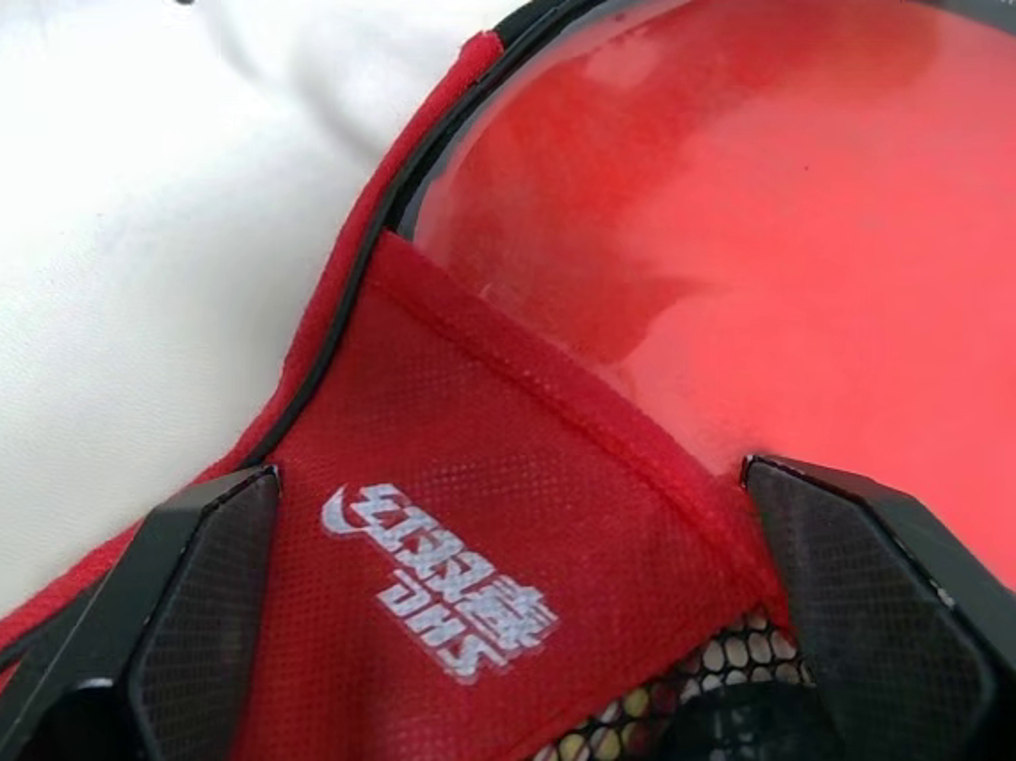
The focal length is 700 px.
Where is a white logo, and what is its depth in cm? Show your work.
Position in the image: (472, 614)
Edge pixels: (357, 496), (517, 655)
Size in pixels = sqrt((517 - 357)^2 + (655 - 496)^2) = 226 px
True size: about 3.0 cm
Depth = focal length * true size / size in pixels = 700 * 3.0 / 226 = 9.3 cm
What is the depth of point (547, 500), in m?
0.096
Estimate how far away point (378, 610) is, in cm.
9.1
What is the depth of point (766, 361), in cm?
10.5
